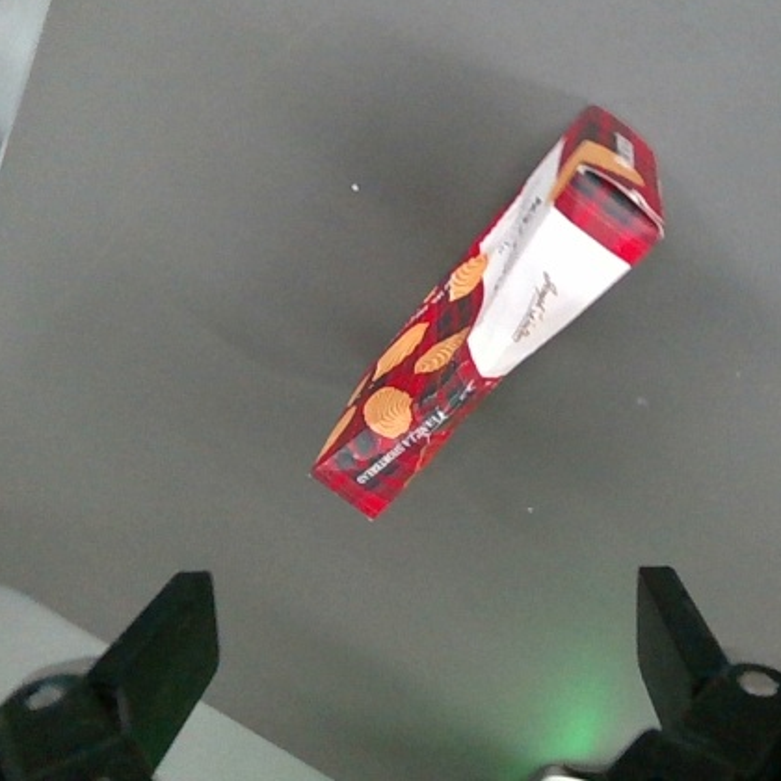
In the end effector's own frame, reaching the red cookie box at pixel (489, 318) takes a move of 20 mm to the right, 40 mm up and 143 mm forward.
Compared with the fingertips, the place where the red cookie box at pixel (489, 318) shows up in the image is higher.
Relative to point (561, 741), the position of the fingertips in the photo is higher.
